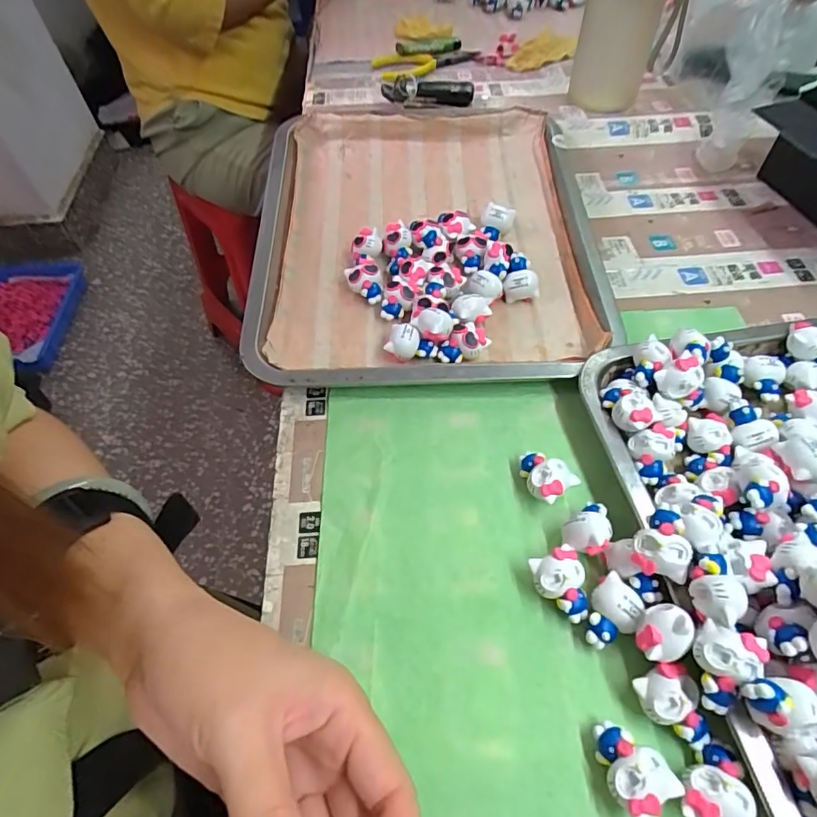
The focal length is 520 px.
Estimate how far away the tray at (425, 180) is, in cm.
43.5
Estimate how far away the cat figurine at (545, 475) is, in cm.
30.2
